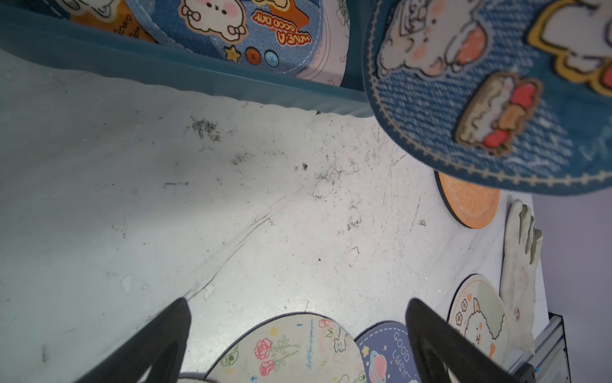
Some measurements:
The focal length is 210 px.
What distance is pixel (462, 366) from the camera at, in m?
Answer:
approximately 0.06 m
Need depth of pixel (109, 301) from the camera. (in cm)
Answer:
approximately 14 cm
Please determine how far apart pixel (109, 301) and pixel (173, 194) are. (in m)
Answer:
approximately 0.08 m
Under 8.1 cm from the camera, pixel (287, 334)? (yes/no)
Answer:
no
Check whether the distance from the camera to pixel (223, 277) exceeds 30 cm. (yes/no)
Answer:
no
